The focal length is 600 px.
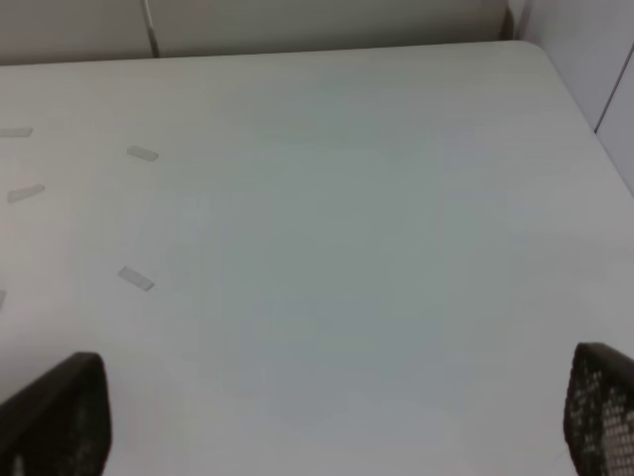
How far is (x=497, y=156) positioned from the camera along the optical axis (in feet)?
1.870

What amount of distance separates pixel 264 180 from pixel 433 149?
6.52 inches

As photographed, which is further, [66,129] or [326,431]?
[66,129]

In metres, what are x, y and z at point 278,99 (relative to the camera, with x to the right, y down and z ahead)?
(-0.042, -0.145, 0.632)

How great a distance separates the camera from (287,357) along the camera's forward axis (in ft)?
1.388

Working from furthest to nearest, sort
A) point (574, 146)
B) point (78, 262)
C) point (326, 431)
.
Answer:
point (574, 146), point (78, 262), point (326, 431)

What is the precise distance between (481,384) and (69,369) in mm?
347

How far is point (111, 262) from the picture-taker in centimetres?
47.5

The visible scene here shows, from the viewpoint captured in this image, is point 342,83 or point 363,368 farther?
point 342,83

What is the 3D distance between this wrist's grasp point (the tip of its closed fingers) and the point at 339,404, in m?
0.292

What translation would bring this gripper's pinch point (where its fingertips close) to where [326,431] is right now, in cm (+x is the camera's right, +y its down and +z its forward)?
(0.2, 9.4, 26.8)

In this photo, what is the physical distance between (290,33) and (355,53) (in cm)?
8.4

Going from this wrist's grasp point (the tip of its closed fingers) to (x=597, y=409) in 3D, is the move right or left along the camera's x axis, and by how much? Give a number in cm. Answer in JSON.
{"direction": "right", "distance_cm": 5.2}

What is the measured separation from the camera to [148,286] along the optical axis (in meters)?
0.459

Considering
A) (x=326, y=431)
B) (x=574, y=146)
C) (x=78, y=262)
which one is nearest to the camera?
(x=326, y=431)

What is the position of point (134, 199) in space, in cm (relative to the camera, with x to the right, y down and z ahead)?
(-16.1, -3.4, 52.8)

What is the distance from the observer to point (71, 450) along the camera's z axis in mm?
109

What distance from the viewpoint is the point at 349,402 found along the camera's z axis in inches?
15.81

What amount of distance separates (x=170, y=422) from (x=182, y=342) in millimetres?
58

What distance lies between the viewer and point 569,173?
554mm

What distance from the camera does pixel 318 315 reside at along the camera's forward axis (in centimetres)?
44.7

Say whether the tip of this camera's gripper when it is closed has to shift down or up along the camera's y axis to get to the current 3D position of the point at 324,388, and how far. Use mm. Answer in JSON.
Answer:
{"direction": "down", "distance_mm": 71}

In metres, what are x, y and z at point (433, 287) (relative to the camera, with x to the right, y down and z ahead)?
(0.088, 0.037, 0.465)

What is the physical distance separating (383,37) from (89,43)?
1.128ft

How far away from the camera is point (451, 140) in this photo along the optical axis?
58.6cm

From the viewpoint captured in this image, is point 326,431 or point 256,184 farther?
point 256,184

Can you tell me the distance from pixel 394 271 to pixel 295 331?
3.75 inches
